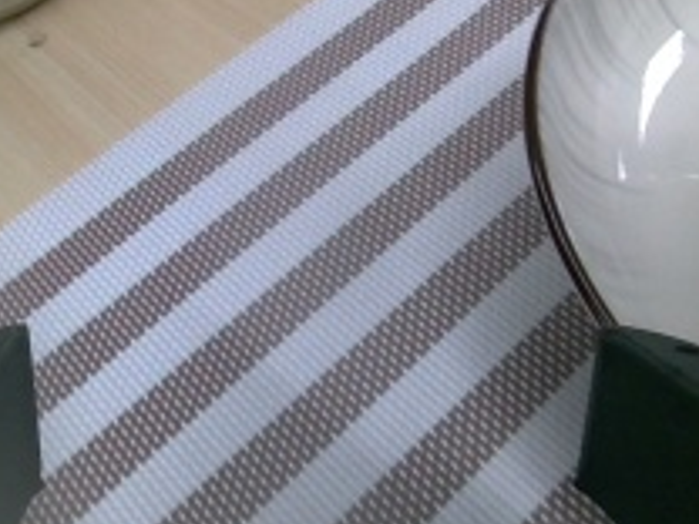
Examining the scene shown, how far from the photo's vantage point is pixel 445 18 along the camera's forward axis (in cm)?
20.3

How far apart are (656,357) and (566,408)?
0.06m

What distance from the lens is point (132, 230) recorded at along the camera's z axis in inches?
6.62

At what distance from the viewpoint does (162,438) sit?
0.459ft

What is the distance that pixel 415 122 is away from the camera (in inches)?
7.22

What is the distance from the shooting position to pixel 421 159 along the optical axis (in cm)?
17.7

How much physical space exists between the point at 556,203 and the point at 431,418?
0.05 metres

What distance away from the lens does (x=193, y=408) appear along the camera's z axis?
0.14 metres

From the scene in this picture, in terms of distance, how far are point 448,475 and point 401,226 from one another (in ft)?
0.19

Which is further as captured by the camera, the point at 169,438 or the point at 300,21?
the point at 300,21

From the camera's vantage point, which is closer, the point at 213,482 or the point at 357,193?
the point at 213,482

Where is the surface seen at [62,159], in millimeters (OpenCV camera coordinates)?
(-74, -26, 181)

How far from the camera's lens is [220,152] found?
0.18 metres

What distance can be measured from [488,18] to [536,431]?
11.3 cm

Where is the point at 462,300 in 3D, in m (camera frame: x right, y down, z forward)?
(0.023, 0.008, 0.156)

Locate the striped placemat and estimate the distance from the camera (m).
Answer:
[257, 334], 0.152 m

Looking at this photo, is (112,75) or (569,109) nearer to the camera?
(569,109)

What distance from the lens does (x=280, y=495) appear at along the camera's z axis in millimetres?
134
